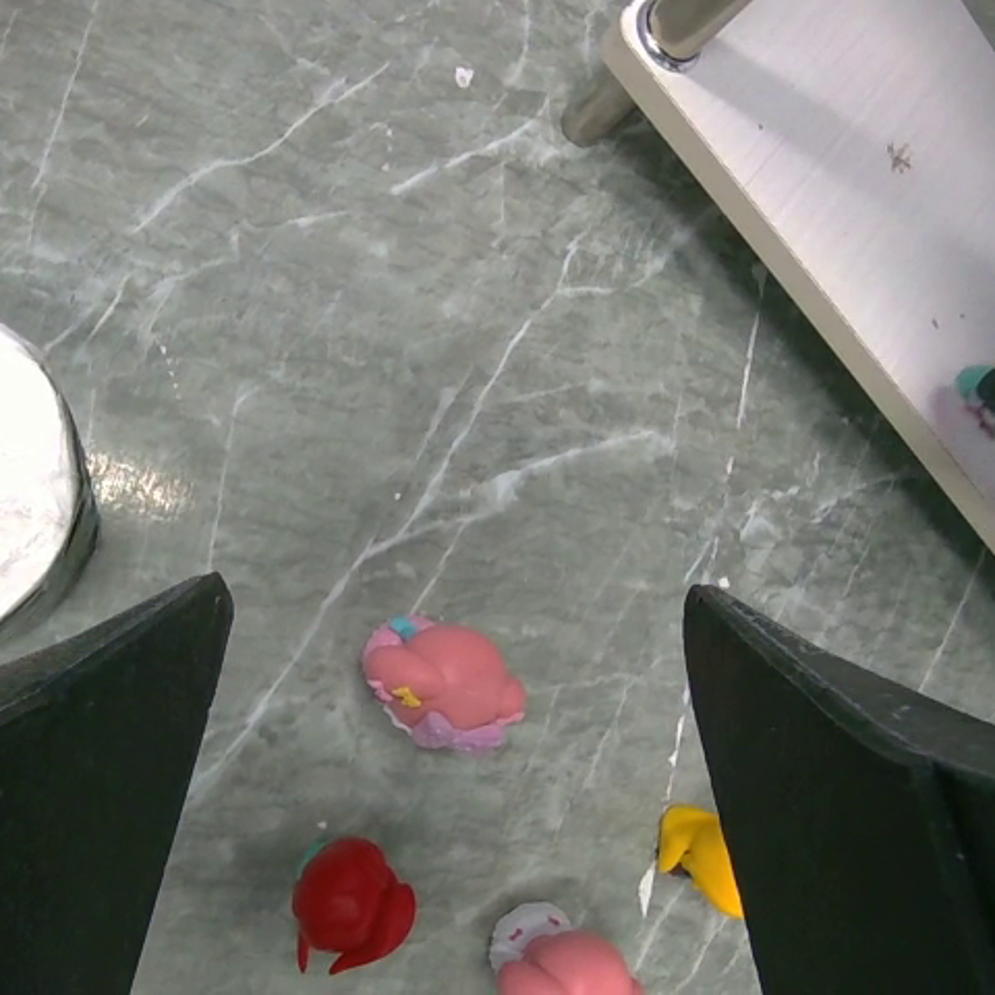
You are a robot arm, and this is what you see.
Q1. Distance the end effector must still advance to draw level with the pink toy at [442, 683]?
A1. ~0.042 m

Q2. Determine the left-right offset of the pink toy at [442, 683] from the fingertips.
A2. Left: 0.008 m

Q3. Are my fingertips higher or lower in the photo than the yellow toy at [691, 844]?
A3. Higher

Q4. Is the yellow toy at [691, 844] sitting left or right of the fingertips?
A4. Right

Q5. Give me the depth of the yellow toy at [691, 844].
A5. ~0.337 m

